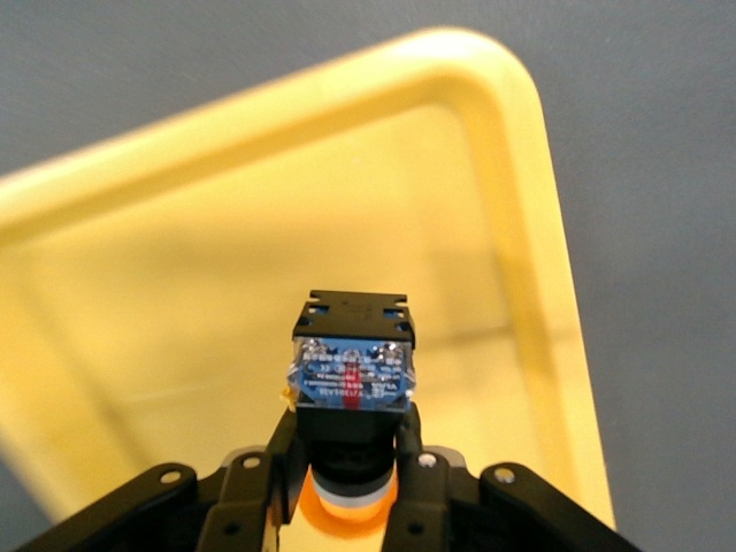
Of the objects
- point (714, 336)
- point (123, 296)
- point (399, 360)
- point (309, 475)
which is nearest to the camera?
point (399, 360)

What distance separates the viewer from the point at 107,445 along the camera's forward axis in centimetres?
23.3

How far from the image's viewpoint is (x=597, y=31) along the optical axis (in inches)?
7.05

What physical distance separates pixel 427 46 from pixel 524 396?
17.8cm

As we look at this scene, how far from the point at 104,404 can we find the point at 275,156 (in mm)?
158

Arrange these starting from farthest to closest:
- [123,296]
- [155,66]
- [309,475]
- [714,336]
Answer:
[714,336], [123,296], [155,66], [309,475]

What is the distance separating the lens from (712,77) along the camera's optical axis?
0.612 feet

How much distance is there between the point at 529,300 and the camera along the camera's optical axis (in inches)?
8.14

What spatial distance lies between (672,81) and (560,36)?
53mm

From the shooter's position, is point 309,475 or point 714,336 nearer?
point 309,475

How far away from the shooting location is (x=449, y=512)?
92 millimetres

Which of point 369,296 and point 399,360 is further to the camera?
point 369,296

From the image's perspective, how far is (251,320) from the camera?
21.6 centimetres

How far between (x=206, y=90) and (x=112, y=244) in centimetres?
8.2

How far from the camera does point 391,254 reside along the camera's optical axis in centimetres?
20.7

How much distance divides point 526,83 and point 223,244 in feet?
0.467

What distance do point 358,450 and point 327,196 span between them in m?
0.109

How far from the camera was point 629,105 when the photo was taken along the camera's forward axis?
0.621ft

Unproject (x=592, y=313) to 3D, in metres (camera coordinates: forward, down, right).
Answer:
(0.223, 0.018, 0.112)

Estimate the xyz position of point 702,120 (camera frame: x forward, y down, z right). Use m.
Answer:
(0.192, -0.069, 0.144)

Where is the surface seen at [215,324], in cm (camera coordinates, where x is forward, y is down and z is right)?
(21.7, 2.3, -7.6)

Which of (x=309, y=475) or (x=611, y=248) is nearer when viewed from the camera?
(x=309, y=475)

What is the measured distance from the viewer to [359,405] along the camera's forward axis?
128 millimetres
